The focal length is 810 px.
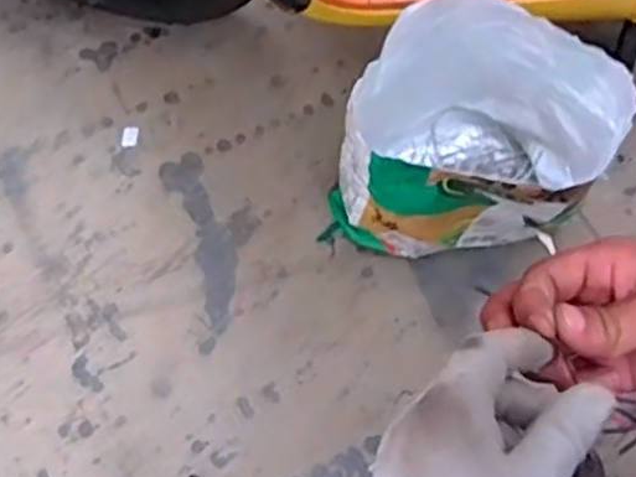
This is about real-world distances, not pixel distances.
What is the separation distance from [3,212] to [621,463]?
75.2cm

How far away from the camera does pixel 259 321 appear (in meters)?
0.901

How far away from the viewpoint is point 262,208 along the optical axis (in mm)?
970

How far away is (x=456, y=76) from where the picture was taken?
0.825m

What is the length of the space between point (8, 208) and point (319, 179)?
36.7cm

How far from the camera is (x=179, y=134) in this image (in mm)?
1018

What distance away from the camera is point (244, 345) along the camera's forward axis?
35.03 inches

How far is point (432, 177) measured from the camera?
72.4cm

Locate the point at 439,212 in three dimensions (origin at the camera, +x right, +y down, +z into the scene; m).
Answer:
(0.119, -0.025, 0.790)

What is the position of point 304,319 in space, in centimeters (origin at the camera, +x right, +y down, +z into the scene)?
(-1.5, 9.0, 90.0)

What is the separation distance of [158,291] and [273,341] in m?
0.143

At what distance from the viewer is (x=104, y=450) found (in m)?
0.848

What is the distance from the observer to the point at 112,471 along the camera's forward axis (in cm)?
84.0

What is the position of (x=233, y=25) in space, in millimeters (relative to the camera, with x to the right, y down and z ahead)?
(-108, -274, 1088)

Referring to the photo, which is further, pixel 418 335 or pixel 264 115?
pixel 264 115

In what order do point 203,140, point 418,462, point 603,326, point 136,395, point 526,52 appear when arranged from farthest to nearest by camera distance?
point 203,140 > point 136,395 > point 526,52 > point 603,326 > point 418,462

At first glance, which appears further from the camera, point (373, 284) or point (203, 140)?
point (203, 140)

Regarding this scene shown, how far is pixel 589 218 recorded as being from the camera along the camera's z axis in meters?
0.942

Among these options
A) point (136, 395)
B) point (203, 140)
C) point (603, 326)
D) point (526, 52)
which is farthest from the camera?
point (203, 140)

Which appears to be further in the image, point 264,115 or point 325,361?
point 264,115

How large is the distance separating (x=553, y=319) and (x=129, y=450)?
0.608m

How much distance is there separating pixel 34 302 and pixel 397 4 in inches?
20.16

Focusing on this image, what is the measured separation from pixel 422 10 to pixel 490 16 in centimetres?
6.2
